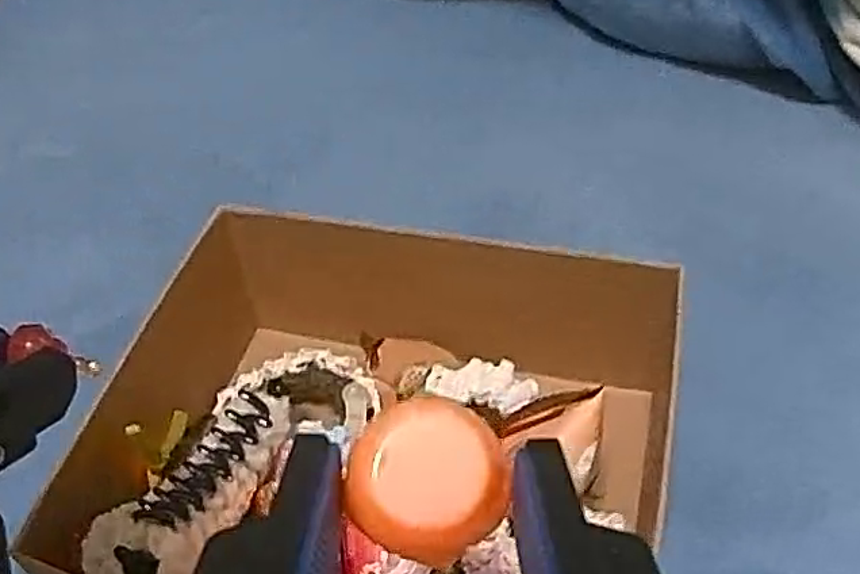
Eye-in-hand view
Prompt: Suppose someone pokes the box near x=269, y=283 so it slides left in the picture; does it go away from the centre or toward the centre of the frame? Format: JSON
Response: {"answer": "away from the centre"}

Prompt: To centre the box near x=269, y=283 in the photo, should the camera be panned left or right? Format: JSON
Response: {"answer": "left"}

